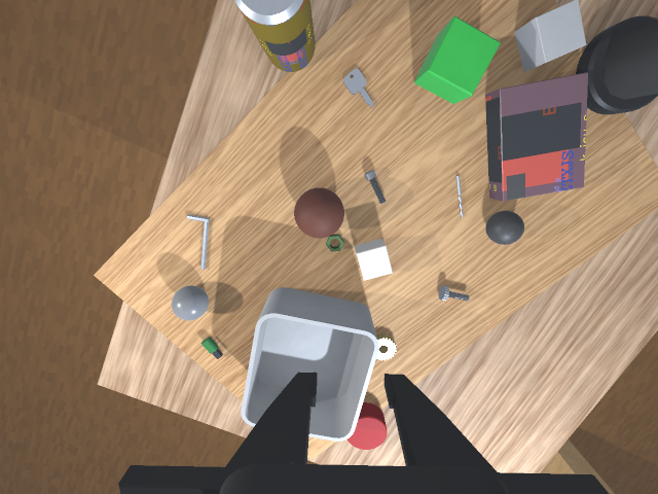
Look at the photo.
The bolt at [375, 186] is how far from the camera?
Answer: 37.1 centimetres
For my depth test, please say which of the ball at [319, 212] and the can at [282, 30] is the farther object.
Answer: the ball
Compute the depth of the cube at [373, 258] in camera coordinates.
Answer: 36.7 centimetres
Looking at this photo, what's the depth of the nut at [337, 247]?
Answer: 39.1 centimetres
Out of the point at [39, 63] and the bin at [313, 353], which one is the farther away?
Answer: the point at [39, 63]
